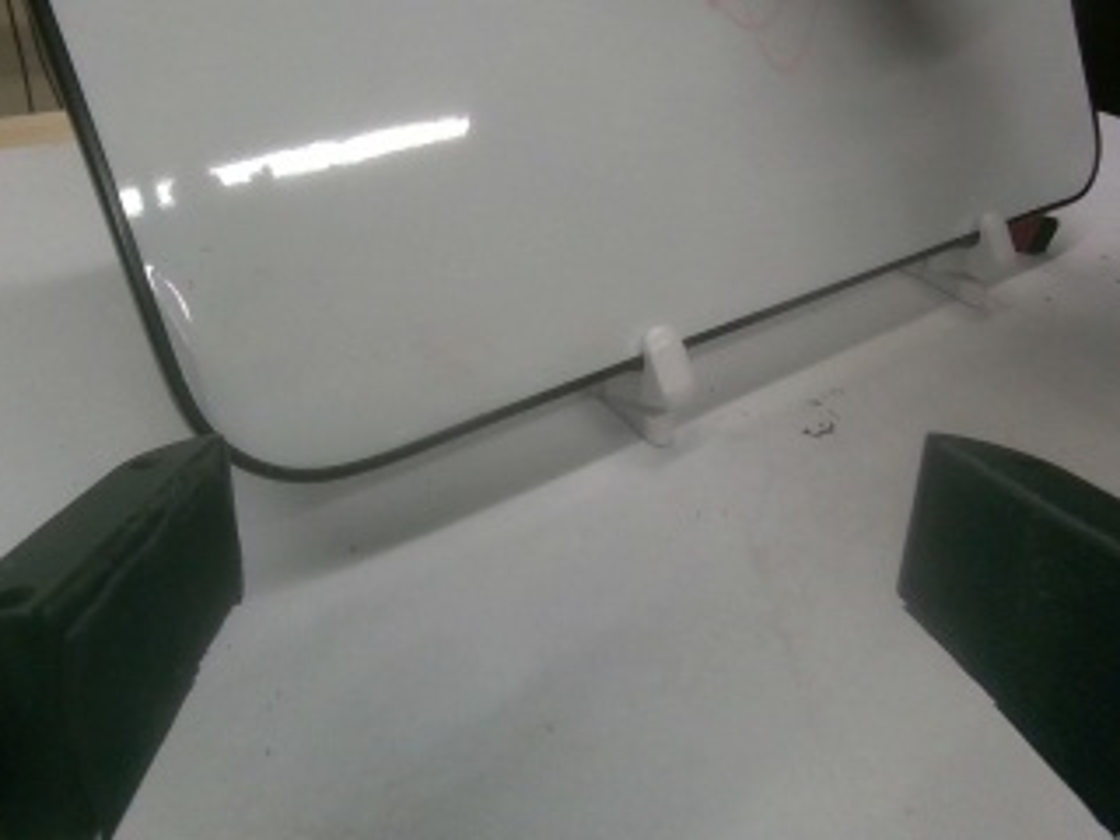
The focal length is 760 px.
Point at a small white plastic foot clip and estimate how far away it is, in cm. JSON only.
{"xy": [649, 393], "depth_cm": 21.5}
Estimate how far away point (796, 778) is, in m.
0.158
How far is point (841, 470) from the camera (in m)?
0.227
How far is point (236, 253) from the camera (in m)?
0.165
